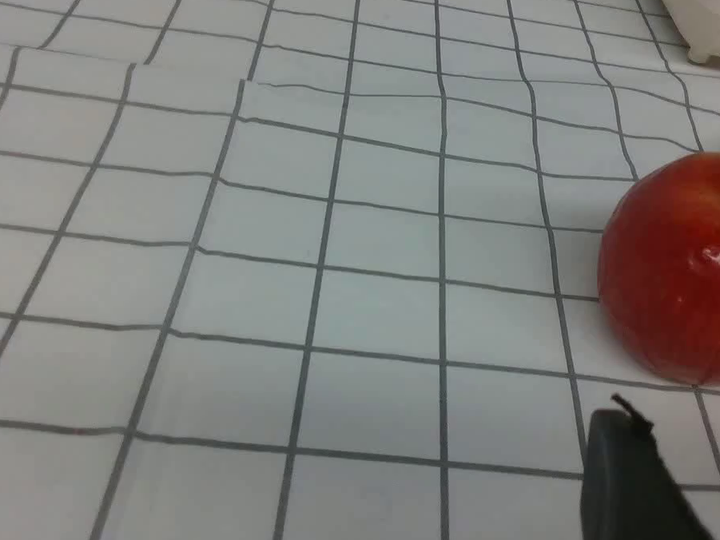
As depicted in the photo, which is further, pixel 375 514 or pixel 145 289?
pixel 145 289

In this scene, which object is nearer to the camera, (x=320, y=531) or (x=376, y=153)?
(x=320, y=531)

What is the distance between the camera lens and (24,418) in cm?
21.8

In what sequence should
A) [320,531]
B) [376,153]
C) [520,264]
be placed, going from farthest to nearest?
[376,153]
[520,264]
[320,531]

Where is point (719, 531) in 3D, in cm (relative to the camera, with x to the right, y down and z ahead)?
(11.1, 8.1, 21.4)

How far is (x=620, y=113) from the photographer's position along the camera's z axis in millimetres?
380

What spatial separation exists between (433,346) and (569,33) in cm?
27.4

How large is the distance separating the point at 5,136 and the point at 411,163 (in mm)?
166

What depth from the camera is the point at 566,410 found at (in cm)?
24.0

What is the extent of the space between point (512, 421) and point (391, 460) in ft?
0.14

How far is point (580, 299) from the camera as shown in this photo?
278mm

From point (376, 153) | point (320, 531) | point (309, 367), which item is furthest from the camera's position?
point (376, 153)

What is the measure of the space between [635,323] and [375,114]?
17.1 centimetres

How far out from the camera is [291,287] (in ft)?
0.87

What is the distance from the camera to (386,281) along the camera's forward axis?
0.896 ft

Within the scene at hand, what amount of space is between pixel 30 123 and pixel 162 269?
10.2cm

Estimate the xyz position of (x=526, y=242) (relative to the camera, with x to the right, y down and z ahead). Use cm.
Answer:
(7.0, -1.2, 29.8)

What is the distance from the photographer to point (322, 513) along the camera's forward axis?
0.21 metres

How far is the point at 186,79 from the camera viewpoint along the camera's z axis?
34.8 cm

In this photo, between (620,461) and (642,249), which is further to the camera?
(642,249)

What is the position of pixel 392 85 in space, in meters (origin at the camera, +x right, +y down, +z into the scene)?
(0.017, -0.095, 0.370)

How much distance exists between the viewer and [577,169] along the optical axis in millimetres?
339

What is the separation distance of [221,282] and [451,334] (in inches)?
3.32
